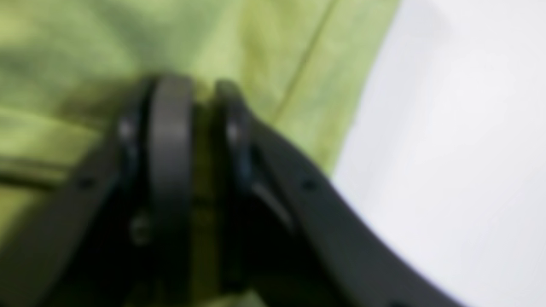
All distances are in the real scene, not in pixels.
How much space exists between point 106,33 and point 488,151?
11.7 cm

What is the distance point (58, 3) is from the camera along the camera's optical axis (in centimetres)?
10.7

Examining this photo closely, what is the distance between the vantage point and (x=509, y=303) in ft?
0.493

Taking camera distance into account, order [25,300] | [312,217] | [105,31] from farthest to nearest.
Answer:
[105,31] > [312,217] > [25,300]

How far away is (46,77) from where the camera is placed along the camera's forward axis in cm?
10.5

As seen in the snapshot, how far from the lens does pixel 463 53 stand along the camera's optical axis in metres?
0.154

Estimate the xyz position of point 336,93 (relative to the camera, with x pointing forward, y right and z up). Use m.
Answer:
(0.126, 0.016, 0.016)

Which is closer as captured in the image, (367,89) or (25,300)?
(25,300)

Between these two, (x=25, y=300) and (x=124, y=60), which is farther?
(x=124, y=60)

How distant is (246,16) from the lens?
125mm

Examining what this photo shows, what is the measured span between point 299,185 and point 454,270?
8.0cm

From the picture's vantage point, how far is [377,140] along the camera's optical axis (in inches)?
5.47

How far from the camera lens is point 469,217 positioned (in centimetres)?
14.8

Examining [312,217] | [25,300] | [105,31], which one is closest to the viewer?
[25,300]

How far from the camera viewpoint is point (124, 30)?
113 millimetres

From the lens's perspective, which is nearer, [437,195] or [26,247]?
[26,247]

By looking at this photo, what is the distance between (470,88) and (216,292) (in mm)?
101

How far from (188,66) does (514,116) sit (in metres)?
0.104

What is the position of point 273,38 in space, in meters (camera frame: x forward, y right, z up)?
(0.125, -0.001, 0.030)

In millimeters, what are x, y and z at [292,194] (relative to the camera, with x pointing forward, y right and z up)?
(82, 3, -7)

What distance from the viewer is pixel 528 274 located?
0.154 metres

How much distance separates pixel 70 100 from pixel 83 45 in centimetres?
1.4
